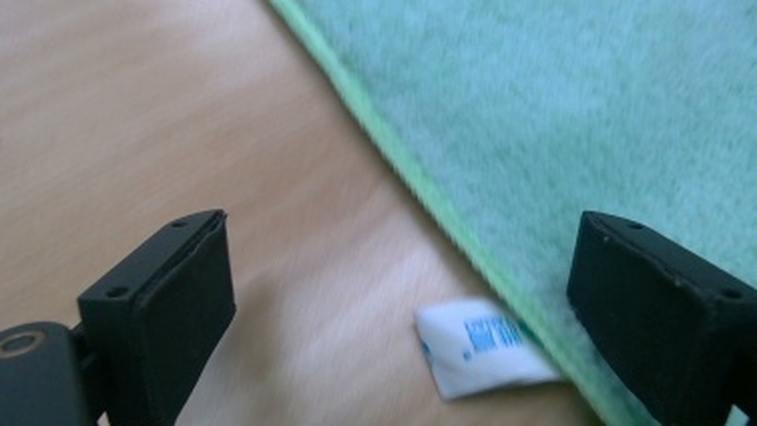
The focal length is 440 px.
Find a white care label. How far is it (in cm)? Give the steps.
Location: (484, 356)
Edge pixels: (480, 301), (494, 386)
Size in the image = √((494 - 480)² + (386 - 301)²) = 86 px
True size ≈ 1.9 cm
Distance = focal length · true size / size in the image = 440 · 1.9 / 86 = 9.7 cm
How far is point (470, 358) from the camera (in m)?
0.095
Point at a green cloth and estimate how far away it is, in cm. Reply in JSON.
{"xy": [543, 109], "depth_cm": 11.4}
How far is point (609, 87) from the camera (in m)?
0.119
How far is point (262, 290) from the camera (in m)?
0.112
